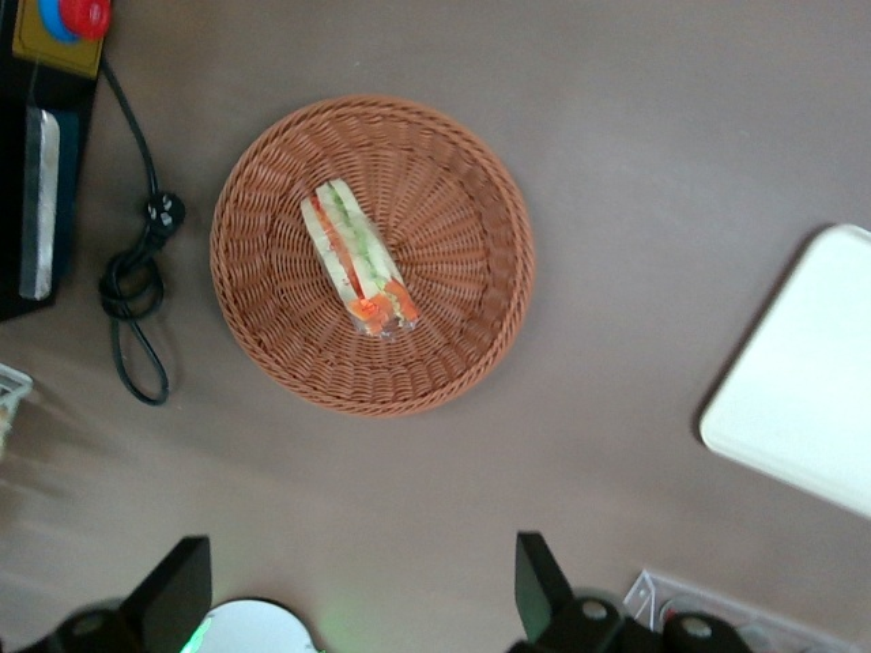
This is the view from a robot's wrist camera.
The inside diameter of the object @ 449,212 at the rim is 27.6 centimeters.
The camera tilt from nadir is 16°.
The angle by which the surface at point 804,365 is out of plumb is 90°.
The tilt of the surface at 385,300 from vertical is 26°.
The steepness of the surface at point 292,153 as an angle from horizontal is 56°.
